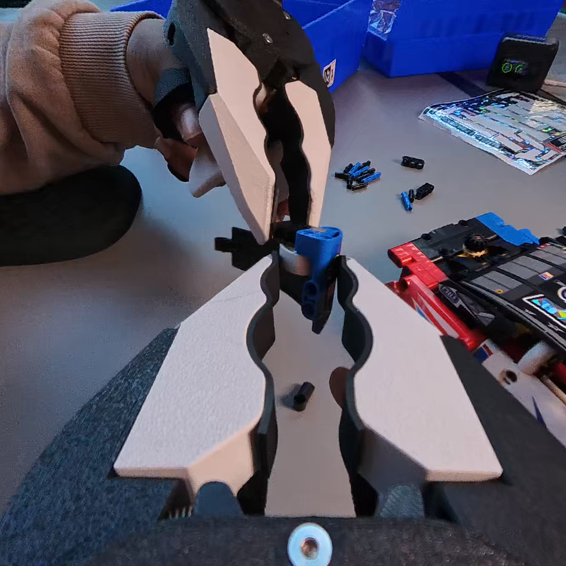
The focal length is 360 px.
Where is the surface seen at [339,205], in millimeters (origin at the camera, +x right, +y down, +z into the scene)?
(56, -71, 338)

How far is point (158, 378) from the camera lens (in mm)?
83

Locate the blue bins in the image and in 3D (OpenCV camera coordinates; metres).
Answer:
(456, 23), at (0.251, -0.368, 0.510)

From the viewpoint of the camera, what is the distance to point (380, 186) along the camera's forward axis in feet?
1.17

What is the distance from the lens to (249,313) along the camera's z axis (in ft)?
0.33

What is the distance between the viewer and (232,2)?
0.615ft

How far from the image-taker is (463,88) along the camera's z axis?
523mm

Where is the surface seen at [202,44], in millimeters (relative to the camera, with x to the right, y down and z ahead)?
(-33, -103, 166)

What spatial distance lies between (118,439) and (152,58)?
225 mm

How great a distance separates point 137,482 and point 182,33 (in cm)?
17.3

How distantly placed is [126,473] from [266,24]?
0.22m

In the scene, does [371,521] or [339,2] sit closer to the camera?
[371,521]

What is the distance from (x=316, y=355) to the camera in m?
0.23

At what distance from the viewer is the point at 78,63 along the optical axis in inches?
9.42

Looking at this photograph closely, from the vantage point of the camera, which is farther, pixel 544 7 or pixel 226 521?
pixel 544 7

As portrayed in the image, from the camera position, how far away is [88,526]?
57 mm

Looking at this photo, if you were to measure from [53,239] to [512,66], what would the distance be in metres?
0.60
